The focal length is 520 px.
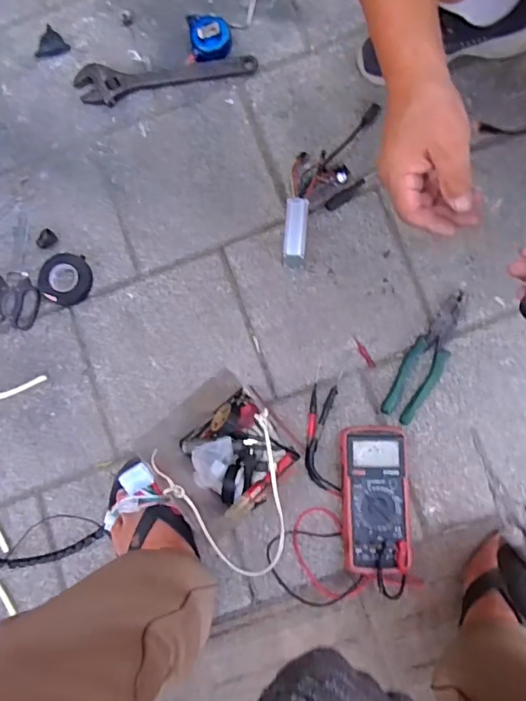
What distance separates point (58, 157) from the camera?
82.8cm

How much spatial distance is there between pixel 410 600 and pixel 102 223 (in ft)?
2.305

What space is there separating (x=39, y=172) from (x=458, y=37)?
653 millimetres

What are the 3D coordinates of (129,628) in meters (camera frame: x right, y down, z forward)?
(-0.121, 0.251, 0.474)

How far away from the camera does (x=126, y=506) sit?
0.569 m

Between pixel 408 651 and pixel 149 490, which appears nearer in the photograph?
pixel 149 490

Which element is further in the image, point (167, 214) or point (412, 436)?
point (167, 214)

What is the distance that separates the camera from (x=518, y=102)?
2.549 feet

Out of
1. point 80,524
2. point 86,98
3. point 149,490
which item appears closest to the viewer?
point 149,490

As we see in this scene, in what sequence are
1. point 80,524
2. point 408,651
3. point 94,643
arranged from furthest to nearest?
point 80,524 > point 408,651 > point 94,643

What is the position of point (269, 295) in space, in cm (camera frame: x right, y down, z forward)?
(1.0, -8.2, 77.6)

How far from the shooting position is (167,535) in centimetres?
68.9

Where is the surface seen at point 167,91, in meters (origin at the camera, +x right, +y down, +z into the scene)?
(-0.152, -0.412, 0.835)

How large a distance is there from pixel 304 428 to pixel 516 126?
1.771 ft

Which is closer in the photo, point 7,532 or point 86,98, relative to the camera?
point 7,532

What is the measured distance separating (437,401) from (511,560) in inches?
9.70

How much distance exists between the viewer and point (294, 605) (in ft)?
2.348

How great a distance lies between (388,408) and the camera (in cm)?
74.0

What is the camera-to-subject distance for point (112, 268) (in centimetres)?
80.1

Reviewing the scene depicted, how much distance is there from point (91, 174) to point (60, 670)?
704 millimetres

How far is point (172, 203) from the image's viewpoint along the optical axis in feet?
2.674

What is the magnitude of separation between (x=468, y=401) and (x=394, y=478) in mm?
156

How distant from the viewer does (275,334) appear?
770 mm
